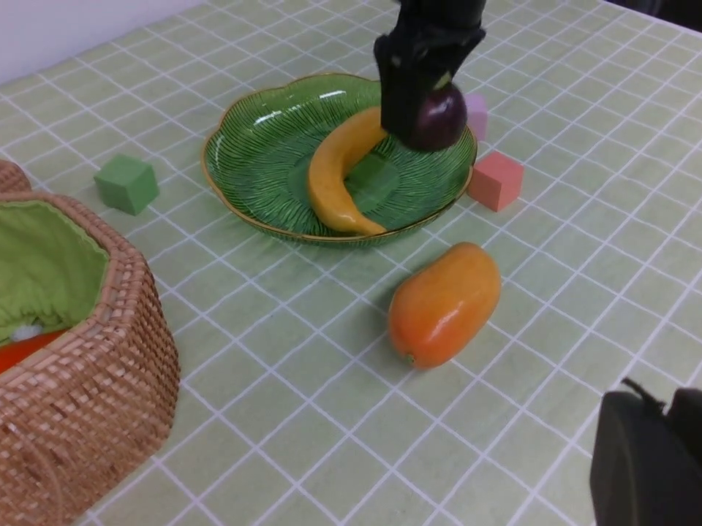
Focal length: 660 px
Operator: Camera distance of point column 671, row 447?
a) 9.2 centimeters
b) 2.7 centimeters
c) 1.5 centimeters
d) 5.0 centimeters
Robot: a
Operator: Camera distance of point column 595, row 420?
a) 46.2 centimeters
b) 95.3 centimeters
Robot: a
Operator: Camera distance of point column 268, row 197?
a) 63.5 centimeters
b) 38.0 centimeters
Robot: a
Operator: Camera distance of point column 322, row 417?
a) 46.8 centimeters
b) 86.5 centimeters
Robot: a
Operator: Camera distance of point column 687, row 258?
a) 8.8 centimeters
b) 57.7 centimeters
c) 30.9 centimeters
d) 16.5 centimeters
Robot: b
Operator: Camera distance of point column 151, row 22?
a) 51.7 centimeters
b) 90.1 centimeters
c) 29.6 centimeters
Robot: b
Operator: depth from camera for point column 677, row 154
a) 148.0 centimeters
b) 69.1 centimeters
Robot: b
